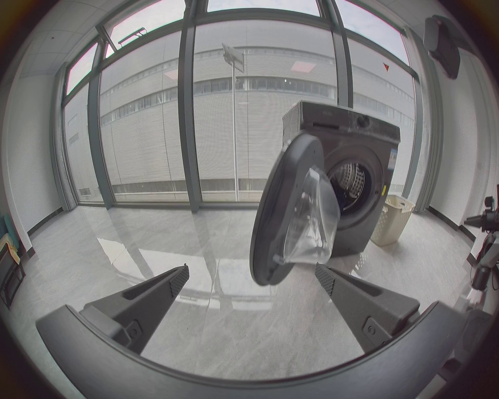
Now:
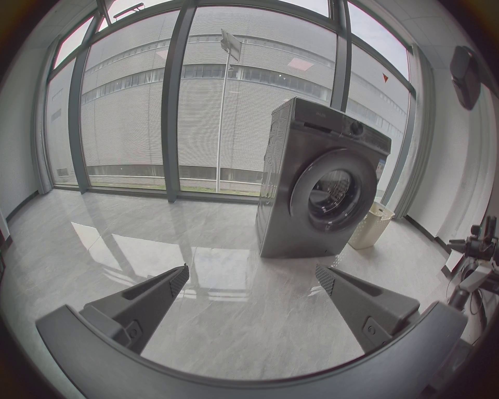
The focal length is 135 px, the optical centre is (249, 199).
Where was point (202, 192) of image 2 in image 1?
[222, 202]
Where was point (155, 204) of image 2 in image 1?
[179, 215]
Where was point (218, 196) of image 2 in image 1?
[238, 204]
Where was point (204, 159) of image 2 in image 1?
[222, 172]
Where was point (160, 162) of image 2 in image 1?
[179, 177]
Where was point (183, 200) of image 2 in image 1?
[206, 210]
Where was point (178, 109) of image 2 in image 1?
[195, 125]
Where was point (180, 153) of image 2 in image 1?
[200, 167]
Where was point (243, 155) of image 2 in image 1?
[258, 162]
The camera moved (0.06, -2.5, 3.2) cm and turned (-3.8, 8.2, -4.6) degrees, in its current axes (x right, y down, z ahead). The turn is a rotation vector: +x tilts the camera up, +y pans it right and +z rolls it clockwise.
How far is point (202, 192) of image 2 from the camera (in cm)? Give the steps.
In image 1: (222, 202)
Lens distortion: small
With the camera's turn undone = (222, 202) rotated by (3.8, -8.2, 4.6) degrees = (201, 190)
Parallax in y = 190 - 192 = -2 px, too small to triangulate
Depth by eye: about 135.4 cm
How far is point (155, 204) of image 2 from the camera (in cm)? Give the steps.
In image 1: (179, 215)
Lens distortion: too large to triangulate
Depth by eye: about 115.1 cm
